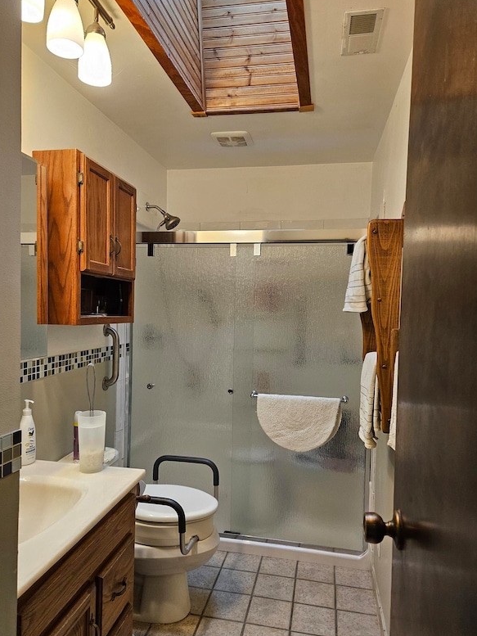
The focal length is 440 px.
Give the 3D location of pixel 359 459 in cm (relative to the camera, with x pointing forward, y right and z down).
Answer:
(249, 68, 80)

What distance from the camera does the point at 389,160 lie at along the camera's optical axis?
2149 mm

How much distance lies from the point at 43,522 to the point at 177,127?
199 centimetres

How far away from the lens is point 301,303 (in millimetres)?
2518

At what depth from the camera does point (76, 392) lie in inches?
83.3

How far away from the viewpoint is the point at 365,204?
2.94 m

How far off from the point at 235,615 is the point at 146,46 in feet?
8.00

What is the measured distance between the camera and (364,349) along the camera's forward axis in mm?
2032

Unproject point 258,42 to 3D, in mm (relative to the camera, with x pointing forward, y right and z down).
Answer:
(1863, 82, -1158)

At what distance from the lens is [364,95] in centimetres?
201

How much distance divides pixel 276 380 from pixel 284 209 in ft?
3.96

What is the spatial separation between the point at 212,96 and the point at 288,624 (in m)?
2.45

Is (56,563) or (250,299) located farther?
(250,299)

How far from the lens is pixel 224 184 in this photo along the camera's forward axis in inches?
123

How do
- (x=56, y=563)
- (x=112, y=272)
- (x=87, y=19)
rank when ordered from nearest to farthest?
(x=56, y=563) < (x=87, y=19) < (x=112, y=272)

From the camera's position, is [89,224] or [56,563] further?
[89,224]

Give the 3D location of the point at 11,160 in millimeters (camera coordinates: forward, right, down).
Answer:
(753, -390, -271)

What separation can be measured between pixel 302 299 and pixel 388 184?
0.75m

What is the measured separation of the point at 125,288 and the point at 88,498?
1082 mm

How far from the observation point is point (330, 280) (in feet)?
8.16

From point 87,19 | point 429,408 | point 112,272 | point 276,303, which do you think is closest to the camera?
point 429,408

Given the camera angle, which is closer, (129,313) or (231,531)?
(129,313)

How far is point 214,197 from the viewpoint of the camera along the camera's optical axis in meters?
3.14
